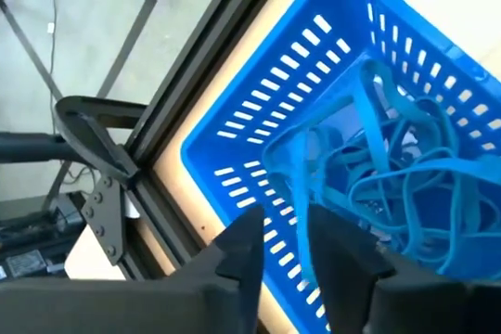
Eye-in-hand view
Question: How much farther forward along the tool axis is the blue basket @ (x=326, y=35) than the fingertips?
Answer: Roughly 0.052 m

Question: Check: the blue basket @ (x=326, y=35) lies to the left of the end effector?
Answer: Nope

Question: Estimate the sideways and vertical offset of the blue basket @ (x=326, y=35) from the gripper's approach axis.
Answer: 0.020 m right and 0.066 m up

